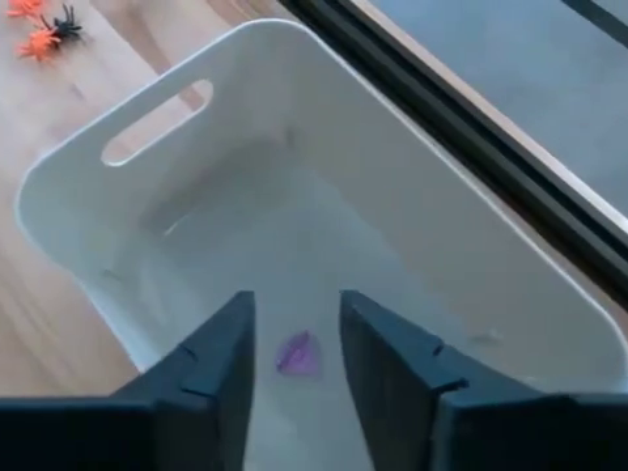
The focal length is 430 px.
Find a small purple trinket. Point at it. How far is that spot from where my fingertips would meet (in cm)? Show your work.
Where the fingertips would meet: at (303, 309), depth ≈ 10.9 cm
Small purple trinket: at (297, 361), depth ≈ 21.4 cm
Forward = object depth - fingertip depth = 21.4 - 10.9 = 10.5 cm
Right of the fingertips ≈ 0.7 cm
Down from the fingertips ≈ 4.4 cm
Distance = √(forward² + right² + down²) = √(10.5² + 0.7² + 4.4²) = 11.4 cm
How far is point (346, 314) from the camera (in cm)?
9.8
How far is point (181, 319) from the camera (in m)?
0.219
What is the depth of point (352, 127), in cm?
18.7
